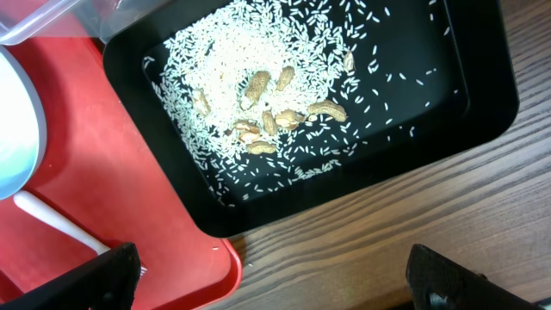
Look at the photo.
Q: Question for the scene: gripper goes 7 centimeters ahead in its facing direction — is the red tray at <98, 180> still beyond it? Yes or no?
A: yes
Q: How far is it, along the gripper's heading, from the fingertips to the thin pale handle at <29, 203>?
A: Something like 17.0 centimeters.
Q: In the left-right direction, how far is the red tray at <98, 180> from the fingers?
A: Close to 18.1 centimeters left.
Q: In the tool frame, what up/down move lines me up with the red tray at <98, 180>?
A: Go 7.2 centimeters down.
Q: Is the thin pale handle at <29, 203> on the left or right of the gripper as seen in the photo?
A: Left for the thin pale handle at <29, 203>.
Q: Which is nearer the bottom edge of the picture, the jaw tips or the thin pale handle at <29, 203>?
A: The jaw tips are nearer the bottom of the picture than the thin pale handle at <29, 203>.
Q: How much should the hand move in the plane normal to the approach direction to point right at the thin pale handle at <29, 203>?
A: Go 25.8 centimeters left and 9.8 centimeters down.
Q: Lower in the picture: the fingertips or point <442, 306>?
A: Point <442, 306> is lower in the picture.
